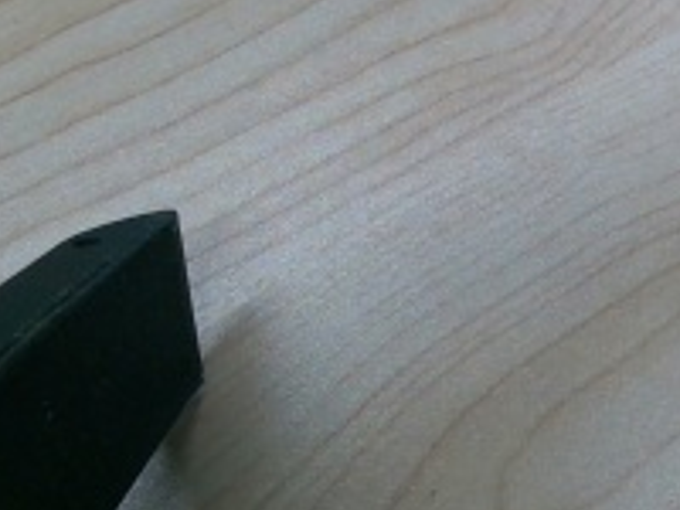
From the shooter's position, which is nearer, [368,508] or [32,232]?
[368,508]

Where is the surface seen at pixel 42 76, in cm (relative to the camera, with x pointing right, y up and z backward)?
(-4.5, 2.8, -12.5)

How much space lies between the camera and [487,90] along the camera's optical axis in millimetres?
110

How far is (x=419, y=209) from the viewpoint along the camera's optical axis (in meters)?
0.104

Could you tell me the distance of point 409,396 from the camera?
94mm

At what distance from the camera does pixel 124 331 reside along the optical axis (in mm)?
77

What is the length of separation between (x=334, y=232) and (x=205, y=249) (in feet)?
0.059

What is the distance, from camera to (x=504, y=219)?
10.1 cm

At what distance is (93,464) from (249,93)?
0.207 feet

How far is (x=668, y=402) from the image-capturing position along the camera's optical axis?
0.087 m

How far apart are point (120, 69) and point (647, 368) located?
9.1 cm

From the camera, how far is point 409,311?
99 millimetres

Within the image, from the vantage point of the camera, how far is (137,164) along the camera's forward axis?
115 millimetres

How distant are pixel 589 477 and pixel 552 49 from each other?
2.54 inches

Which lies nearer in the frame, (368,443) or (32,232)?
(368,443)

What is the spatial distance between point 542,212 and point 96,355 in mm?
59

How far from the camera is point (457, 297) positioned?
0.098 meters

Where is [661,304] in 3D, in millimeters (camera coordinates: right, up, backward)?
(43, -7, -92)

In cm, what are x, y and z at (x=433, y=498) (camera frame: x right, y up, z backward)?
(1.2, -2.9, -8.9)

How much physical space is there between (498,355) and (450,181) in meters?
0.026
